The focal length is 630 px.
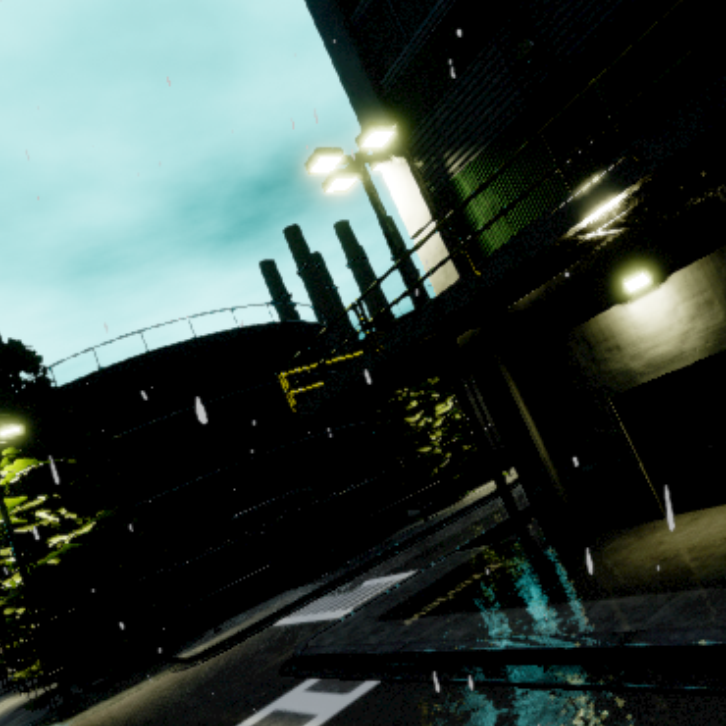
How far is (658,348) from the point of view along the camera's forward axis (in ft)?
33.2

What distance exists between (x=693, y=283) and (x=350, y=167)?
8588 mm

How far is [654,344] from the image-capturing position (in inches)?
400

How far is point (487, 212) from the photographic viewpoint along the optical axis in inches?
495

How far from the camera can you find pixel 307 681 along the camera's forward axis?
12802 mm

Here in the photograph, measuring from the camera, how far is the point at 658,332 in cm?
1006

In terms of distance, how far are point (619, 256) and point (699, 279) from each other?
150cm

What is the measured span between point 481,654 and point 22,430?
2365cm

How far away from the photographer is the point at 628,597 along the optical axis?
7.99 metres

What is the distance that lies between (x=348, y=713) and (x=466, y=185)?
9.85 metres

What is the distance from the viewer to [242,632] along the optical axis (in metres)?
22.1

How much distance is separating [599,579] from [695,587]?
2.17m

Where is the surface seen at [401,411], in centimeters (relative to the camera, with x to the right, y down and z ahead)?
(243, 267, 3601)

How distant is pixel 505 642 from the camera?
8.57 metres

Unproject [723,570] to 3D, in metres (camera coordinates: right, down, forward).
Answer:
(4.53, 2.59, 7.32)

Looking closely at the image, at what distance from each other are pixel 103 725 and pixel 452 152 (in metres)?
17.7

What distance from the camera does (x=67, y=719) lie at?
21894 millimetres

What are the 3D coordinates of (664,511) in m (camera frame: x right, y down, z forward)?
(5.55, 2.70, 10.85)
